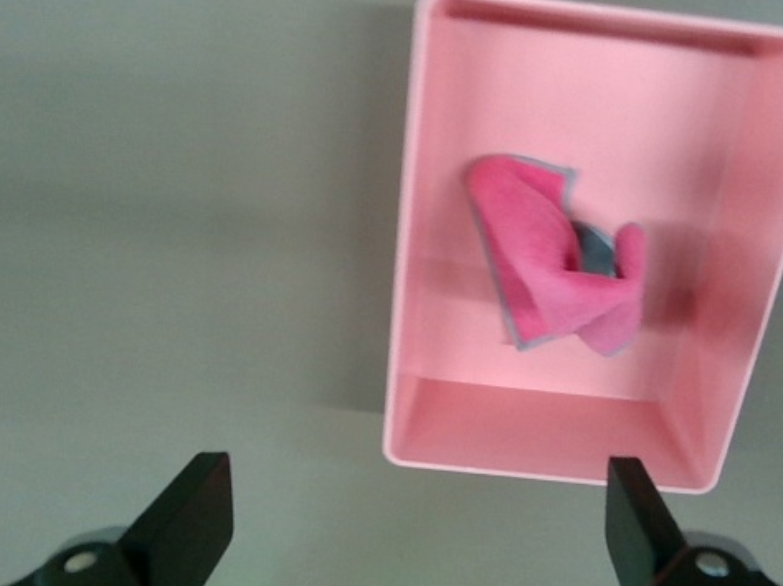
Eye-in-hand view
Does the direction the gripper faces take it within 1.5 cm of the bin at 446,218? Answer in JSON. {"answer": false}
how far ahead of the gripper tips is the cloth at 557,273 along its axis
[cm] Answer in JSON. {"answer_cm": 32.0}
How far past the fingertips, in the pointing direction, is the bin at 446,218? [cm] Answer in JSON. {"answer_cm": 34.1}
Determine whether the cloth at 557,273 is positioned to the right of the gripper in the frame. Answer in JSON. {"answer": true}
